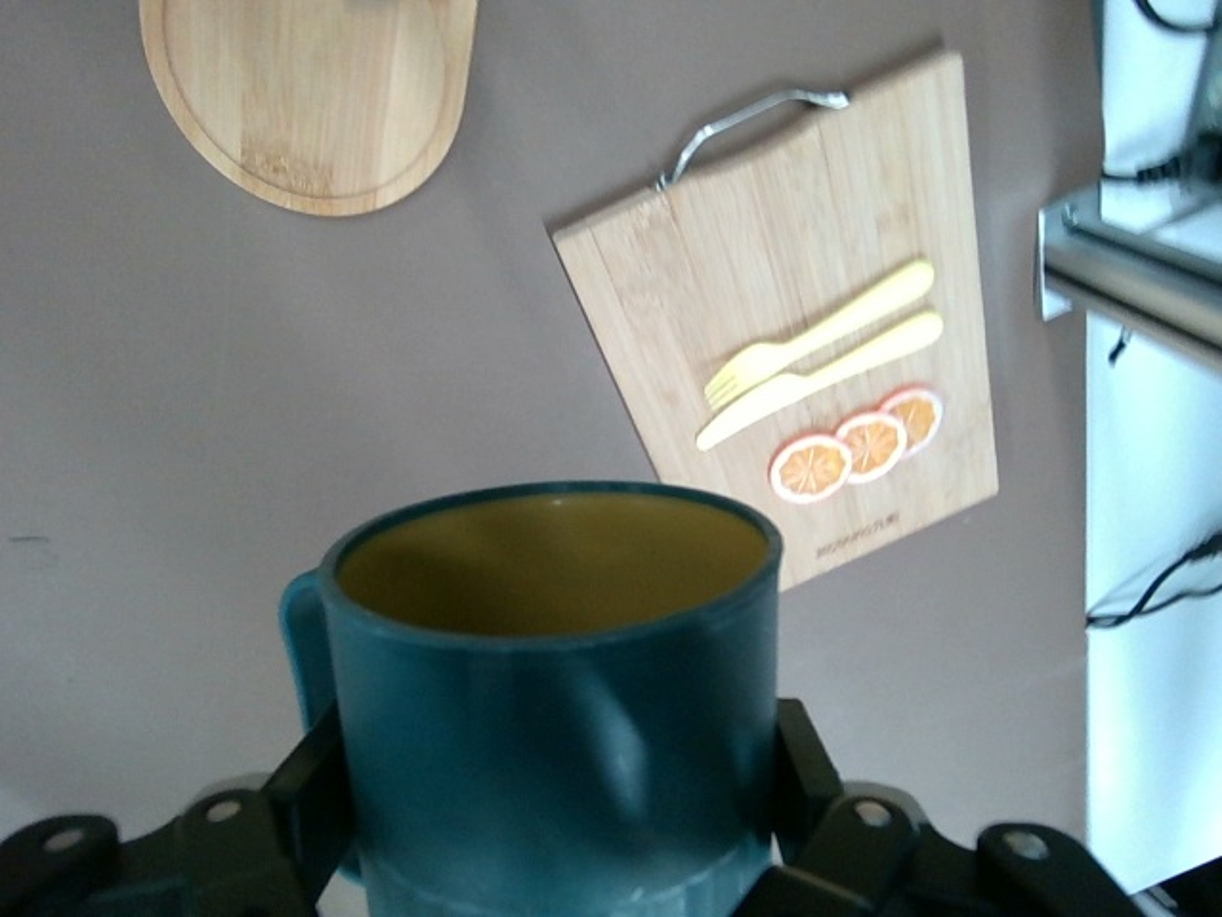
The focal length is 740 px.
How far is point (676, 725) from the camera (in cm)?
10.5
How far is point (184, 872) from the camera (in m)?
0.098
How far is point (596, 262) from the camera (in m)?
0.407
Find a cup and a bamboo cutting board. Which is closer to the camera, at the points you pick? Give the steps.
Cup: at (545, 658), depth: about 9.7 cm
Bamboo cutting board: at (728, 258), depth: about 42.3 cm
Compare the depths: 9.7 < 42.3
Answer: cup
